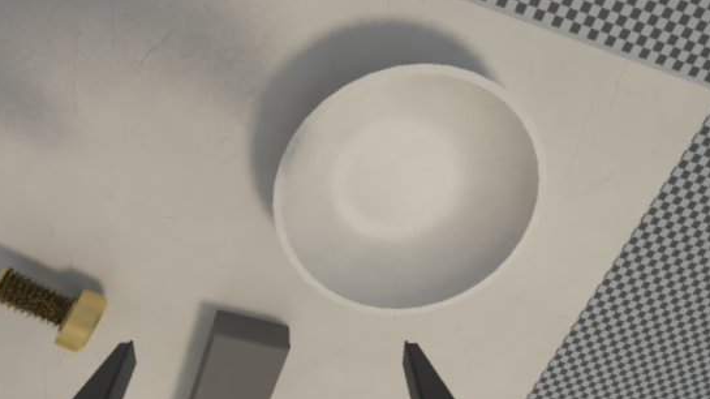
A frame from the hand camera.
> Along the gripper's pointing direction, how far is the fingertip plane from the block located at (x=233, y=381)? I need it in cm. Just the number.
6.8
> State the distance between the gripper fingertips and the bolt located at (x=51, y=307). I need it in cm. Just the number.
11.7
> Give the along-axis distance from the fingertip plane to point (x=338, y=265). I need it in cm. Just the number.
7.4
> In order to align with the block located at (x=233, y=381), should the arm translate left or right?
left
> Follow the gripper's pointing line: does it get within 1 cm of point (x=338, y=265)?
no
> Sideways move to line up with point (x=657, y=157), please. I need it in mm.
right 151
